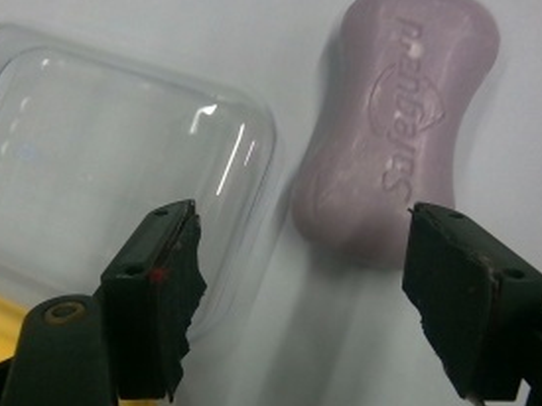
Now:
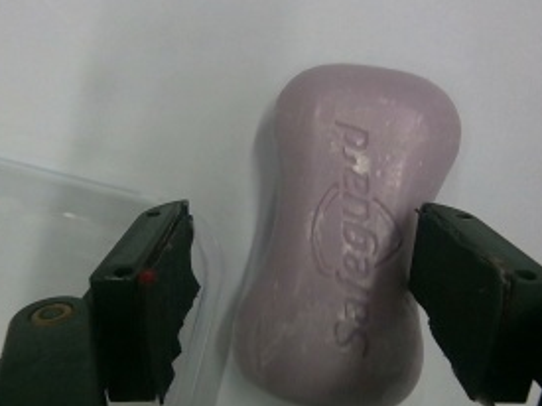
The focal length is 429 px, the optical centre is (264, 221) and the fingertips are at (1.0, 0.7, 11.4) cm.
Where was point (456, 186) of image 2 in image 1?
[495, 88]
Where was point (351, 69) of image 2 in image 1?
out of view
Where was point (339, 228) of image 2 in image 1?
[393, 99]
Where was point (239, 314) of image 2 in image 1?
[300, 174]
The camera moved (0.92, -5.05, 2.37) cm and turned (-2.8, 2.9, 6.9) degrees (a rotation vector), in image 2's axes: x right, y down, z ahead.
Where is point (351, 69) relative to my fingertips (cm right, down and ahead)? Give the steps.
Match in image 1: out of view, so can't triangulate
Depth ≈ 11.9 cm
Right of the camera = (x - centre x) · depth / focal length = (351 - 264) · 11.9 / 429 = 2.4 cm
Down from the camera = (y - centre y) · depth / focal length = (69 - 221) · 11.9 / 429 = -4.2 cm
From the fingertips = (right, down, depth) - fingertips = (2.4, -4.2, 11.9) - (1.0, 0.7, 11.4) = (1.4, -4.9, 0.5) cm
Is that point where the fingertips would close? no
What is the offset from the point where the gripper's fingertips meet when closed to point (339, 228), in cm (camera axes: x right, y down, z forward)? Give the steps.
Match in image 1: (393, 99)
Lens distortion: small
Corrected for the turn = (393, 99) rotated by (2.8, -2.9, -6.9) degrees = (355, 64)
Shift in y = 64 - 228 = -164 px
Pixels from centre = 64 - 221 = -157 px
Depth = (focal length · move down - pixels from centre · move ahead) / shift = (429 · (-5.05) - (-157) · 2.37) / (-164) = (-2166.45 - (-372.09)) / (-164) = -1794.36 / (-164) = 10.9 cm
Right of the camera = (x - centre x) · depth / focal length = (339 - 264) · 10.9 / 429 = 1.9 cm
Down from the camera = (y - centre y) · depth / focal length = (228 - 221) · 10.9 / 429 = 0.2 cm
From the fingertips = (right, down, depth) - fingertips = (1.9, 0.2, 10.9) - (1.0, 0.7, 11.4) = (0.9, -0.5, -0.5) cm
Is that point where the fingertips would close? yes
